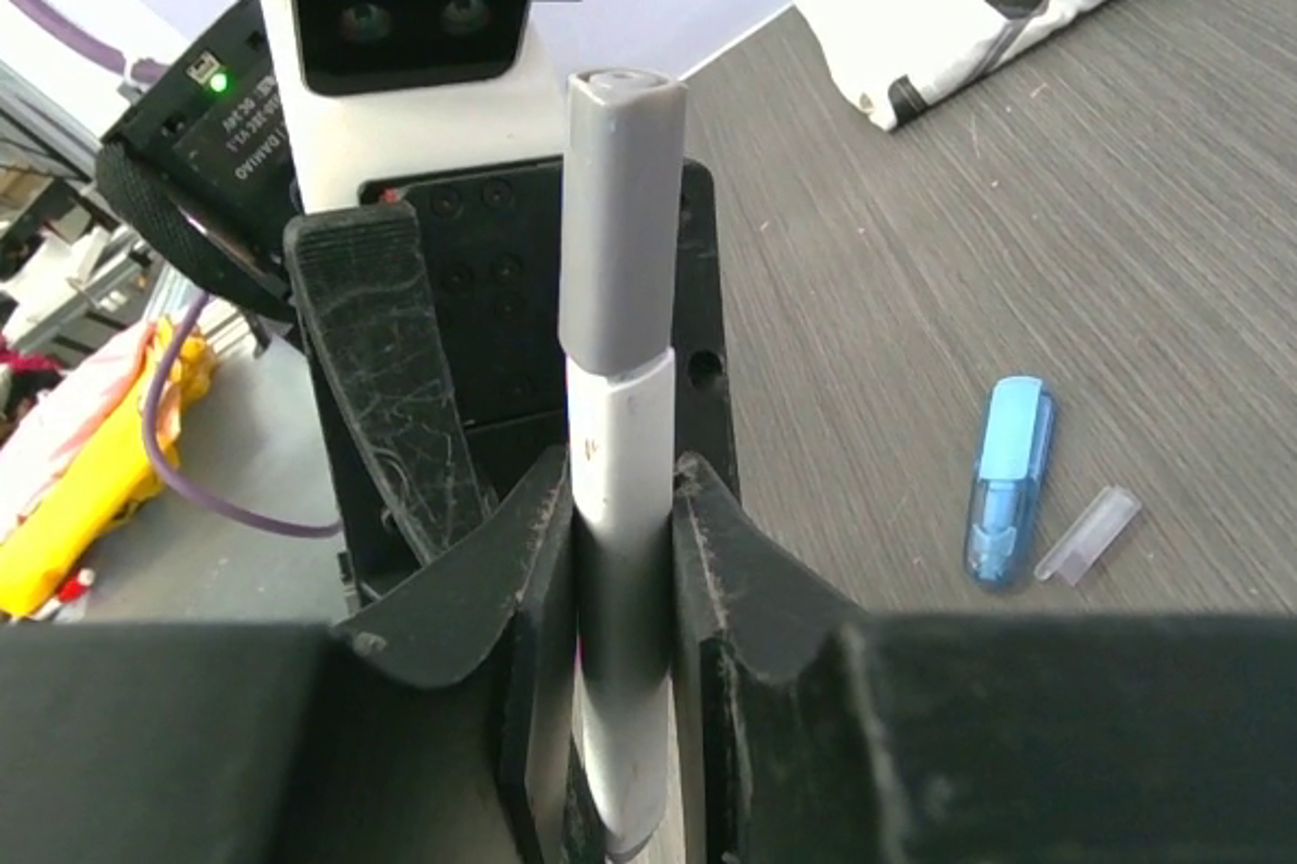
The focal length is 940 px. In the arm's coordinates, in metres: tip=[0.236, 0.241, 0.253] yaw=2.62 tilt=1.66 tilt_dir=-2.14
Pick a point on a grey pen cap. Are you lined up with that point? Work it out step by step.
Grey pen cap: pixel (627, 103)
Going straight down, the gripper lands: below the picture
Error right in the picture ~ 0.038 m
Error up in the picture ~ -0.012 m (as if seen from straight overhead; perspective puts the point's pixel above the landing spot)
Picture right, in the arm's axes = (cos(yaw), sin(yaw)) = (cos(2.62), sin(2.62)) = (-0.867, 0.498)
Picture up, in the arm's axes = (-sin(yaw), cos(yaw)) = (-0.498, -0.867)
Move = error right * picture right + error up * picture up = 0.038 * (-0.867, 0.498) + (-0.012) * (-0.498, -0.867) = (-0.027, 0.029) m
Goal = tip + move = (0.236, 0.241) + (-0.027, 0.029) = (0.209, 0.270) m
Length of the move = sqrt((-0.027)**2 + 0.029**2) = 0.040 m
Lined up (within 0.02 m)? 0.040 >= 0.02, so no
